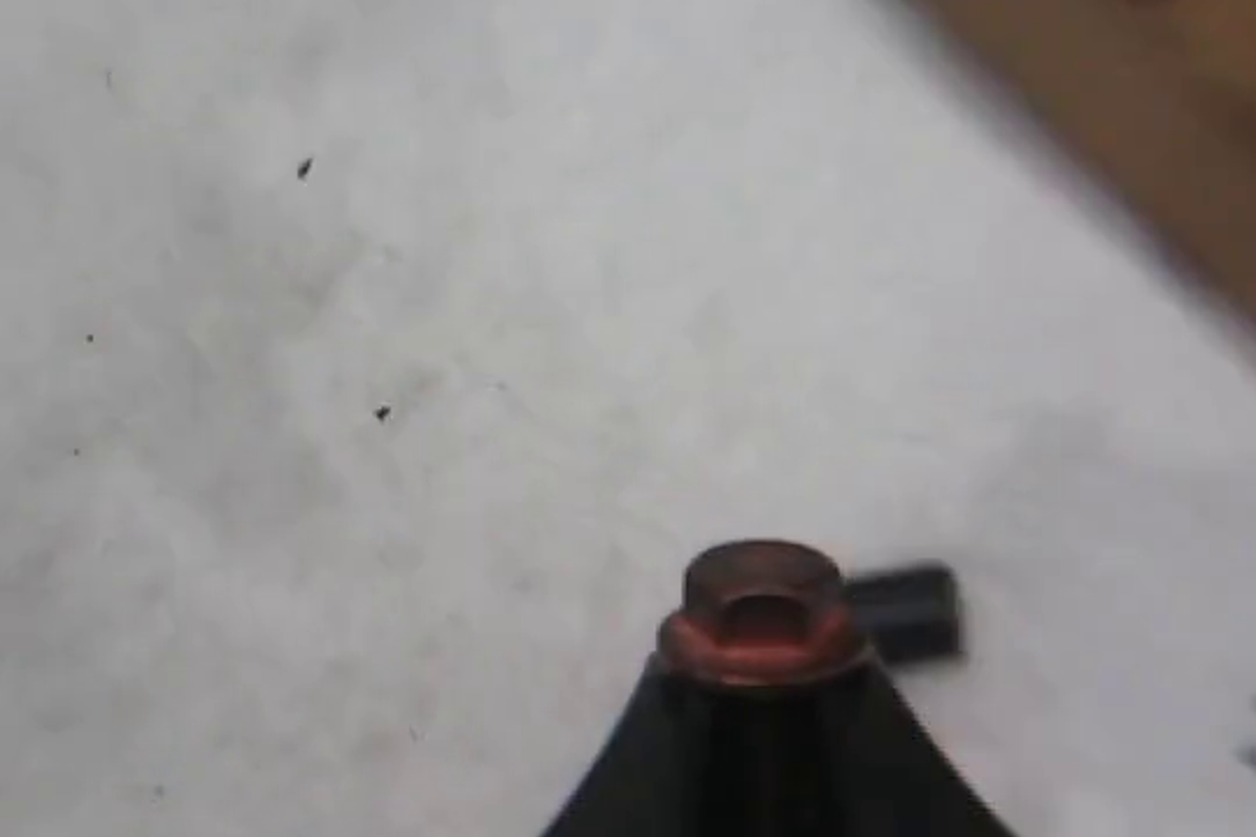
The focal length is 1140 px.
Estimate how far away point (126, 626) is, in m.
0.246
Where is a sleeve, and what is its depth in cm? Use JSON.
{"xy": [912, 607], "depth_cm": 22.9}
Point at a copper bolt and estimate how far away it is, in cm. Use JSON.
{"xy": [754, 617], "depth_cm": 9.9}
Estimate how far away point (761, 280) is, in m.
0.250
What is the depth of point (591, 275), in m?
0.251
